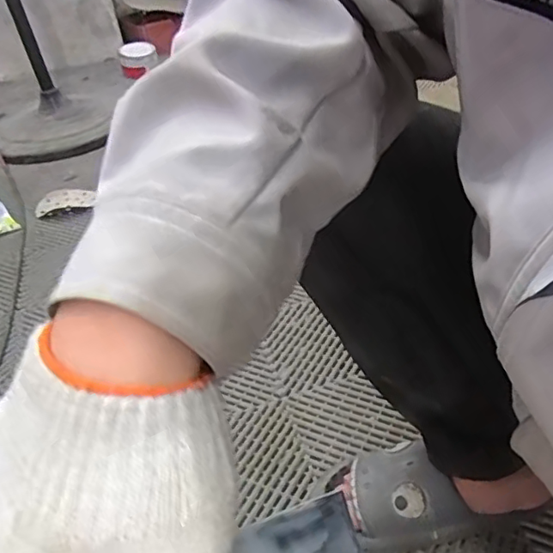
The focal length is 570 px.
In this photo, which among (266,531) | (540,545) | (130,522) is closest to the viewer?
(130,522)

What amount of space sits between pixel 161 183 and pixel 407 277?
289mm

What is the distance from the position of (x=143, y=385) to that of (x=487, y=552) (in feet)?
1.820

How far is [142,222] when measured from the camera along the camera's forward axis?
0.203 meters

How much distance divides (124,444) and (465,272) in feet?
1.202

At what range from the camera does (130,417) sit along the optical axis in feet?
0.592

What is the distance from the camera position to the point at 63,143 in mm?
1506

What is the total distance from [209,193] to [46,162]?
137.5 cm

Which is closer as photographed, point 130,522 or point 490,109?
point 130,522

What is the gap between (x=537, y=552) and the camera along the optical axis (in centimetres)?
57.6

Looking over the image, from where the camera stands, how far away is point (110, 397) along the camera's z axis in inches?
7.15

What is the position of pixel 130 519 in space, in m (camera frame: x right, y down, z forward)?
(-0.045, 0.075, 0.174)

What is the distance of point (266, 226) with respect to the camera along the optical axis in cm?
21.9

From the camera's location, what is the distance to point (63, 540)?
17.9 cm

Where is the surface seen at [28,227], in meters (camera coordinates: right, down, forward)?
(-0.517, -0.101, 1.246)

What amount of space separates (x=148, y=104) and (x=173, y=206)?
0.059 meters

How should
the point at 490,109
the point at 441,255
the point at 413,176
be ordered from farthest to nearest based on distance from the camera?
the point at 441,255
the point at 413,176
the point at 490,109

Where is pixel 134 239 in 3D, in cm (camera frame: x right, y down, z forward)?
(-4.8, -1.2, 20.0)

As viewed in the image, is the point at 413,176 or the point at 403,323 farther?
the point at 403,323

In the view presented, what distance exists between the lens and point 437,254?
46.0 centimetres

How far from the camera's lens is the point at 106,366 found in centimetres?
18.6

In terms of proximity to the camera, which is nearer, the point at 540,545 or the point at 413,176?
the point at 413,176

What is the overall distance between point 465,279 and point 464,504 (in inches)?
10.71
